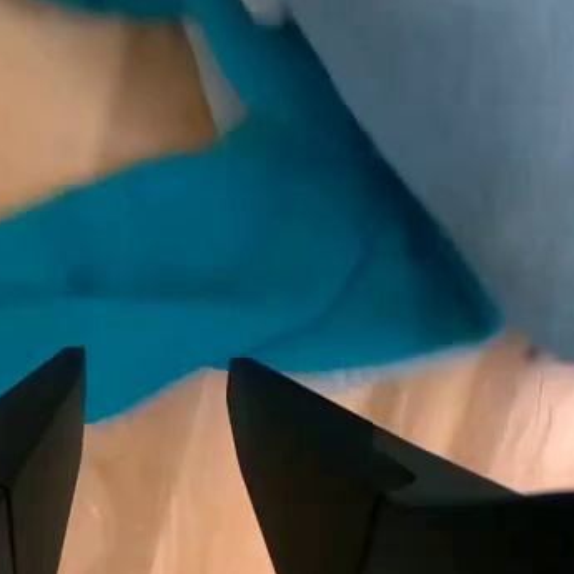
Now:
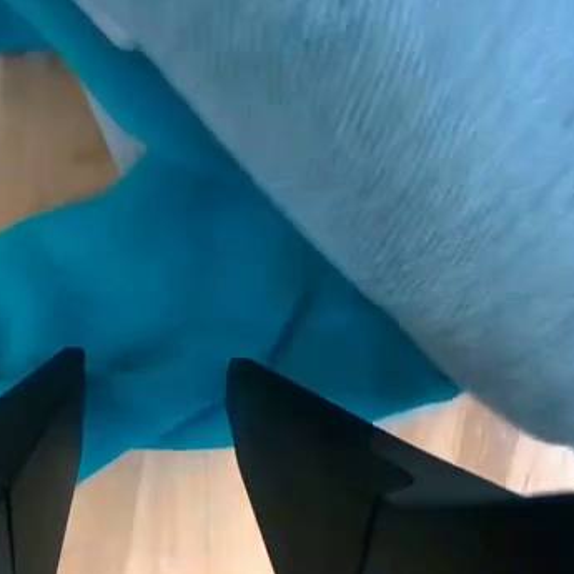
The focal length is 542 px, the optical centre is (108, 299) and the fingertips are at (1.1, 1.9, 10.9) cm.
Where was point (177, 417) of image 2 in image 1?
[245, 344]
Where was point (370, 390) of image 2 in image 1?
[411, 331]
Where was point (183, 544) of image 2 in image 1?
[228, 468]
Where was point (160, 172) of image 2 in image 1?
[263, 135]
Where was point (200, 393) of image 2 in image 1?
[267, 325]
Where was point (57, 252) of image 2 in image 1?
[156, 195]
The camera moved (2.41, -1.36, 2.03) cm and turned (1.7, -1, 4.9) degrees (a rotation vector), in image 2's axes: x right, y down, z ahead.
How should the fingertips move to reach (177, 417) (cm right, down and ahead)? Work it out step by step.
Same point in image 1: (245, 344)
Lens distortion: small
Without the rotation = (245, 344) rotated by (-1.7, 1, -4.9) degrees = (260, 348)
Disparity in x = 260 - 177 = 83 px
Pixels from centre = 260 - 108 = 152 px
Depth = (focal length · move right - pixels from centre · move ahead) / disparity = (542 · 2.41 - 152 · 2.03) / 83 = (1306.22 - 308.56) / 83 = 997.66 / 83 = 12.0 cm
Right of the camera = (x - centre x) · depth / focal length = (177 - 108) · 12.0 / 542 = 1.5 cm
Down from the camera = (y - centre y) · depth / focal length = (417 - 299) · 12.0 / 542 = 2.6 cm
From the fingertips = (right, down, depth) - fingertips = (1.5, 2.6, 12.0) - (1.1, 1.9, 10.9) = (0.4, 0.7, 1.1) cm
If I closed now, would that point be between the fingertips? maybe
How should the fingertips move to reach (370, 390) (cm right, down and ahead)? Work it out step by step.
Same point in image 1: (411, 331)
Lens distortion: small
Without the rotation = (411, 331) rotated by (-1.7, 1, -4.9) degrees = (426, 321)
Disparity in y = 321 - 390 = -69 px
Pixels from centre = 321 - 299 = 22 px
Depth = (focal length · move down - pixels from centre · move ahead) / disparity = (542 · (-1.36) - 22 · 2.03) / (-69) = (-737.12 - 44.66) / (-69) = -781.78 / (-69) = 11.3 cm
Right of the camera = (x - centre x) · depth / focal length = (370 - 108) · 11.3 / 542 = 5.5 cm
Down from the camera = (y - centre y) · depth / focal length = (390 - 299) · 11.3 / 542 = 1.9 cm
From the fingertips = (right, down, depth) - fingertips = (5.5, 1.9, 11.3) - (1.1, 1.9, 10.9) = (4.4, 0.0, 0.4) cm
If I closed now, would that point be between the fingertips? maybe
